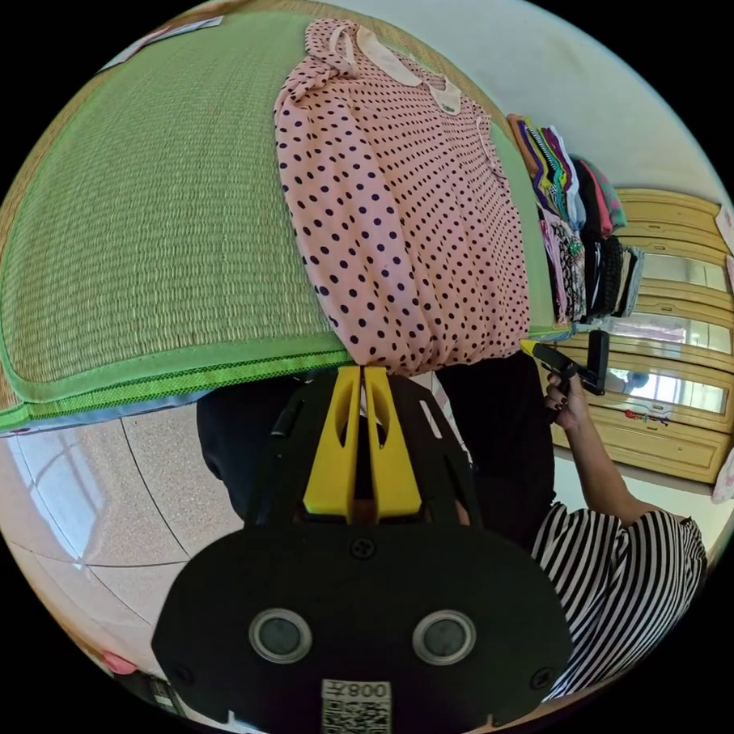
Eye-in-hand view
Depth of the point at 299,287 from the viewer?
(A) 14.8 inches
(B) 8.7 inches
(B) 8.7 inches
Distance from the point at 268,323 to the point at 197,307?
(A) 2.6 inches
(B) 12.1 inches
(C) 5.7 inches
(A) 2.6 inches
What's the camera's distance to the point at 257,311?
(A) 3.7 inches
(B) 7.7 inches
(C) 1.8 inches
(B) 7.7 inches
How far would I have to move to get from the point at 246,225 to the point at 299,287 in a straight line?
(A) 3.3 inches
(B) 13.5 inches
(C) 6.7 inches
(A) 3.3 inches
Please tell me whether the point at 246,225 or the point at 180,232 is farther from the camera.
(A) the point at 246,225
(B) the point at 180,232
(A) the point at 246,225
Next: the point at 268,323 or the point at 197,307, which is closer to the camera?
(A) the point at 197,307
(B) the point at 268,323
(A) the point at 197,307
